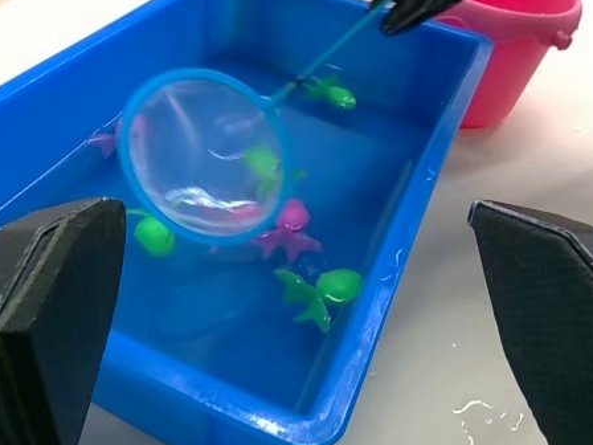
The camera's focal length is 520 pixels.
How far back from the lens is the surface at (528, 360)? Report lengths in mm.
The camera is 80 mm from the surface at (528, 360).
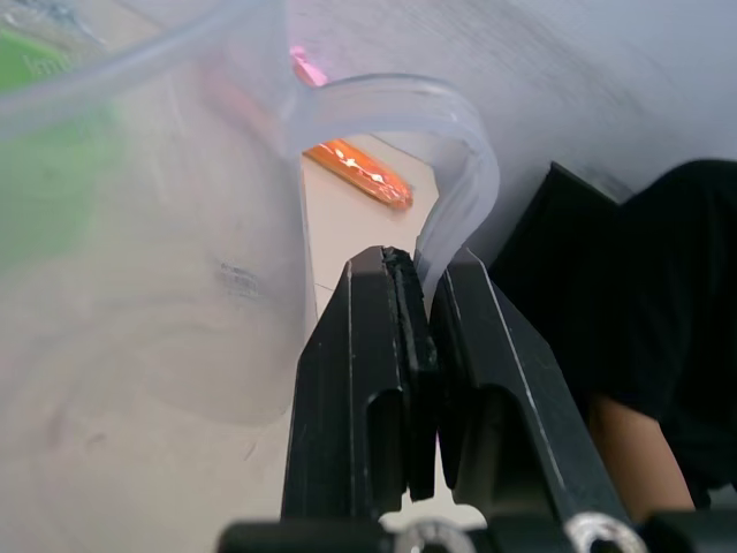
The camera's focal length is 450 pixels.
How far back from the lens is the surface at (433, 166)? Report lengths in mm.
The camera is 717 mm from the surface at (433, 166).
